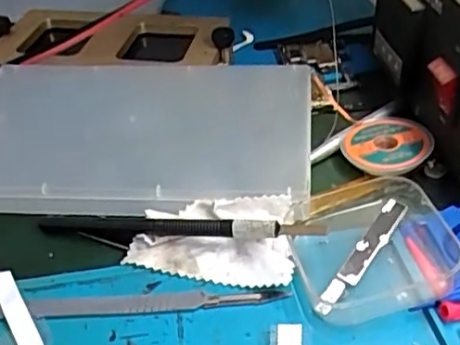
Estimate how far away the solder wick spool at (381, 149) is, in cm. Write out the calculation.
Opposite edges: (340, 148), (434, 144)
Actual size ≈ 4.8 cm
Size in pixels = sqrt((434 - 340)^2 + (148 - 144)^2) = 94 px
Focal length ≈ 620 px
Distance from the camera = focal length * actual size / size in pixels = 620 * 4.8 / 94 = 31.7 cm
